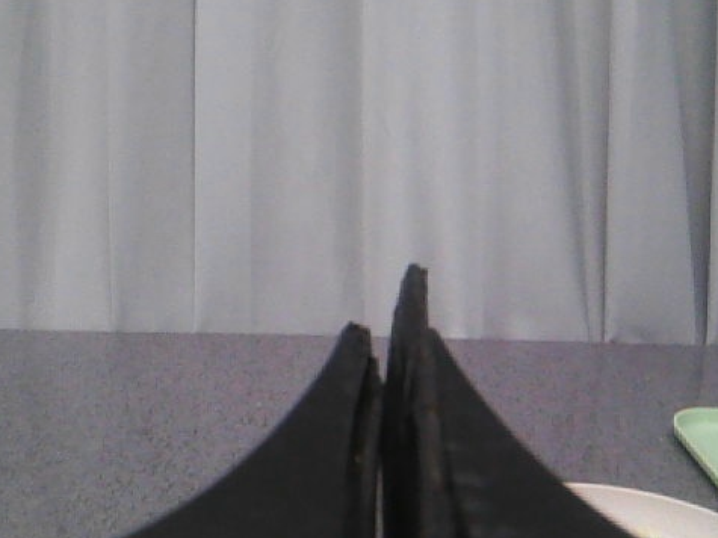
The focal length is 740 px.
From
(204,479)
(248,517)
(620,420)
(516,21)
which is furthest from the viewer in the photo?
(516,21)

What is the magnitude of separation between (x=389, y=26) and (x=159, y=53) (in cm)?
23.6

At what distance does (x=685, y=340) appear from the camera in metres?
0.791

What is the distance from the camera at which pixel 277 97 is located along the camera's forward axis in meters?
0.758

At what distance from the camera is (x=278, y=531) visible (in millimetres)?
66

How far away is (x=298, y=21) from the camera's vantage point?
2.431 ft

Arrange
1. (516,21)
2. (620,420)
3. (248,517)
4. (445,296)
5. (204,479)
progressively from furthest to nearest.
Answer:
(445,296), (516,21), (620,420), (204,479), (248,517)

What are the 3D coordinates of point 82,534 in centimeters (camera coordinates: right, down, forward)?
(-16.2, 15.5, 46.3)

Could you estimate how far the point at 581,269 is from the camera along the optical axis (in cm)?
78.1

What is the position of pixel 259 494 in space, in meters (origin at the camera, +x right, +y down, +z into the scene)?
(-0.009, 0.021, 0.073)

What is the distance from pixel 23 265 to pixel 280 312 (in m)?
0.274

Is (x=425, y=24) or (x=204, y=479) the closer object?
(x=204, y=479)

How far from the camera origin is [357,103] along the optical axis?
2.475ft

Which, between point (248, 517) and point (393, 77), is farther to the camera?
point (393, 77)

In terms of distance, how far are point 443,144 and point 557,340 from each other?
245 mm

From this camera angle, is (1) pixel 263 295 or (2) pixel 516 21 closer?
(2) pixel 516 21

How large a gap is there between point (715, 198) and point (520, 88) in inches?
9.19

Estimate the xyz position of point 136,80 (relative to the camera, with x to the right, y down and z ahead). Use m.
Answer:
(-0.227, -0.193, 0.762)

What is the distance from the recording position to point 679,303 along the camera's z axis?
30.76 inches

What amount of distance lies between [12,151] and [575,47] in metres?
0.587

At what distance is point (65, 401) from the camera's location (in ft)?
2.132

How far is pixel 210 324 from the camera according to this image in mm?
816
